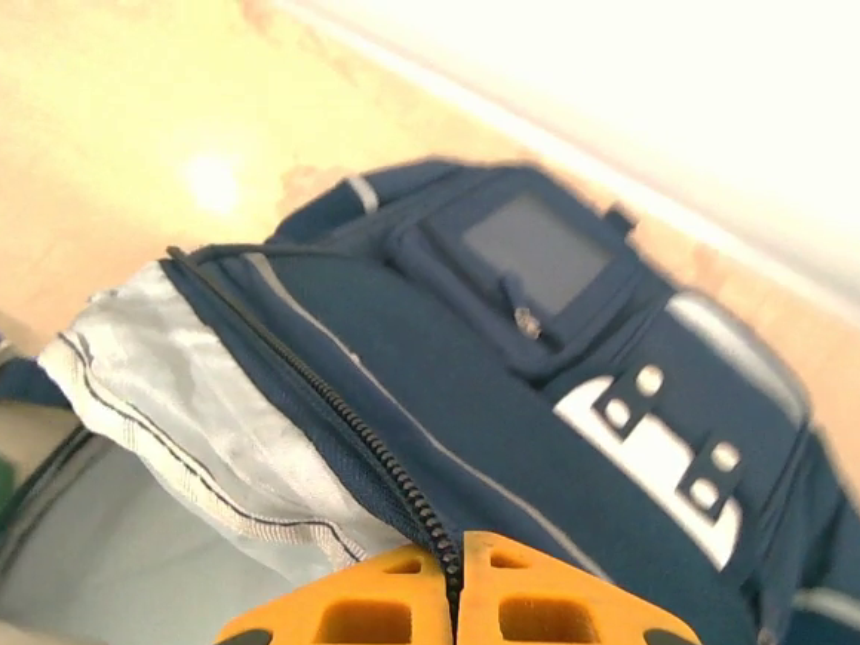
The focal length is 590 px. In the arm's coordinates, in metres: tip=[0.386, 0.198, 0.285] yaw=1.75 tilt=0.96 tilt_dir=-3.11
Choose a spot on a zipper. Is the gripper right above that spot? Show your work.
Zipper: at (401, 481)
Where the gripper would land: (365, 625)
Gap right in the picture ≈ -0.010 m (as if seen from straight overhead; perspective puts the point's pixel right of the landing spot)
Gap up in the picture ≈ 0.011 m
Picture right, in the arm's axes = (cos(yaw), sin(yaw)) = (cos(1.75), sin(1.75)) = (-0.178, 0.984)
Picture up, in the arm's axes = (-sin(yaw), cos(yaw)) = (-0.984, -0.178)
Move = gap right × picture right + gap up × picture up = -0.010 × (-0.178, 0.984) + 0.011 × (-0.984, -0.178) = (-0.009, -0.012) m
Goal = tip + move = (0.386, 0.198) + (-0.009, -0.012) = (0.377, 0.186) m
Length of the move = √((-0.009)² + (-0.012)²) = 0.015 m
Lined up (within 0.02 m)? 0.015 < 0.02, so yes
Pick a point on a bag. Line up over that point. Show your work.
Bag: at (614, 433)
Where the gripper would land: (365, 625)
Gap right in the picture ≈ 0.134 m
Gap up in the picture ≈ 0.102 m
Picture right, in the arm's axes = (cos(yaw), sin(yaw)) = (cos(1.75), sin(1.75)) = (-0.178, 0.984)
Picture up, in the arm's axes = (-sin(yaw), cos(yaw)) = (-0.984, -0.178)
Move = gap right × picture right + gap up × picture up = 0.134 × (-0.178, 0.984) + 0.102 × (-0.984, -0.178) = (-0.124, 0.114) m
Goal = tip + move = (0.386, 0.198) + (-0.124, 0.114) = (0.262, 0.312) m
Length of the move = √((-0.124)² + 0.114²) = 0.168 m
Already lined up (within 0.02 m)? 0.168 ≥ 0.02, so no
